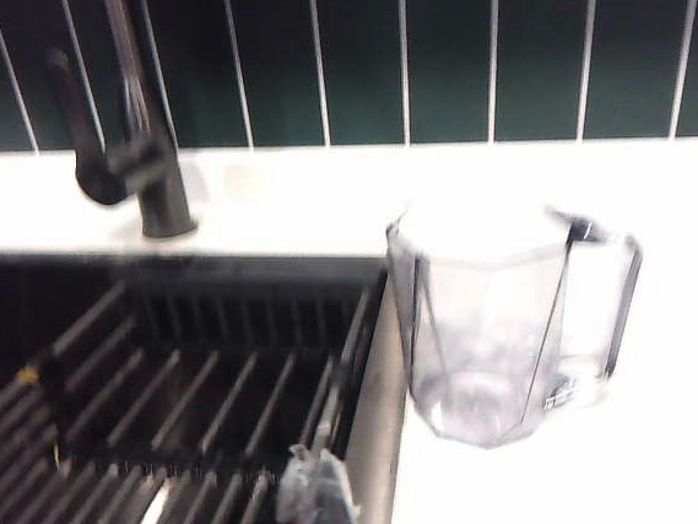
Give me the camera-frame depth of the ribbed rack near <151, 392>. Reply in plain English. In this image, the depth of the ribbed rack near <151, 392> is roughly 41.6 centimeters.
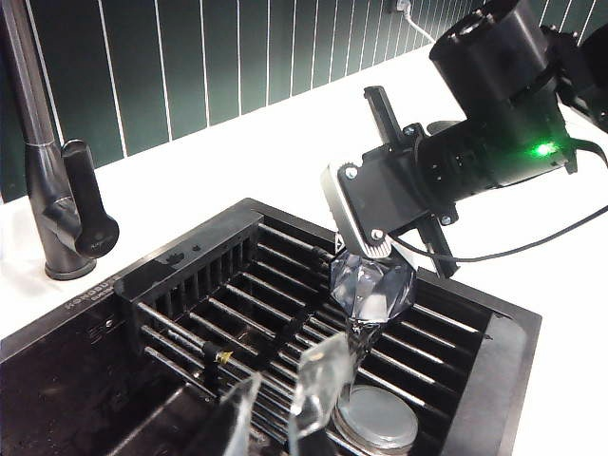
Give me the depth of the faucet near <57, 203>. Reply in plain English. In this image, the depth of the faucet near <57, 203> is roughly 39.6 centimeters.
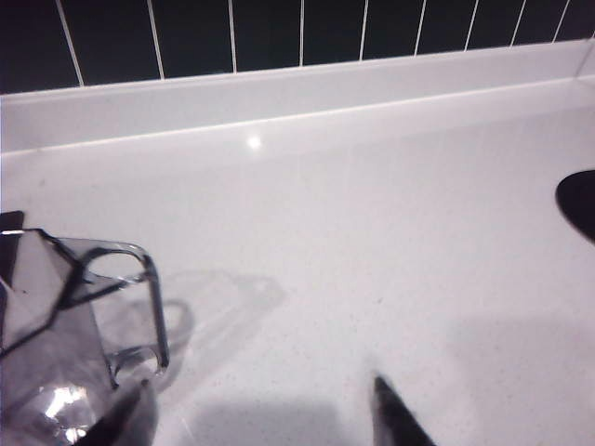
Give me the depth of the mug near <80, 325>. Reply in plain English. In this image, the depth of the mug near <80, 325> is roughly 19.5 centimeters.
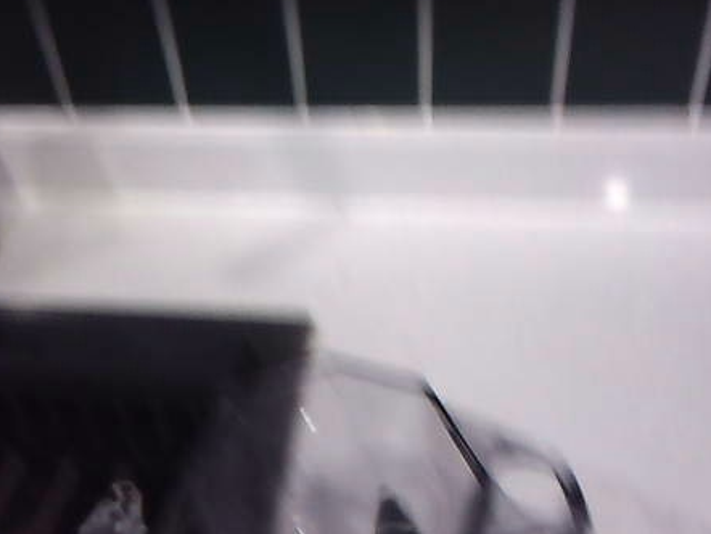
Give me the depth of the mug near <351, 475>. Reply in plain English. In this image, the depth of the mug near <351, 475> is roughly 31.4 centimeters.
